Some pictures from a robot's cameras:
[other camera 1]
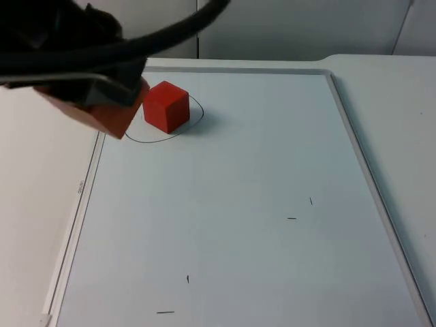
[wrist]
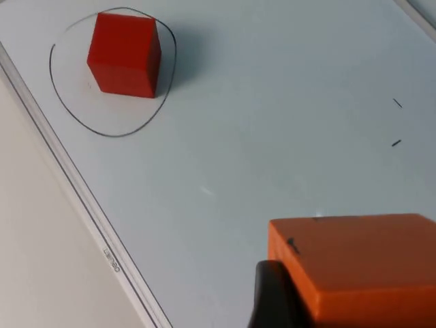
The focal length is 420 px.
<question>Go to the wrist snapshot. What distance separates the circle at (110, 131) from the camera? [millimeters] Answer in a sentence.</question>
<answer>The distance between the lens and the circle at (110, 131) is 383 mm.</answer>
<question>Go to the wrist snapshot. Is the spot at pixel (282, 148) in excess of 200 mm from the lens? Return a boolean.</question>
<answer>True</answer>
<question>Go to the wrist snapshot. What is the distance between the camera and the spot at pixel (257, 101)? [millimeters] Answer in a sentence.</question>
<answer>The camera depth at the spot at pixel (257, 101) is 397 mm.</answer>
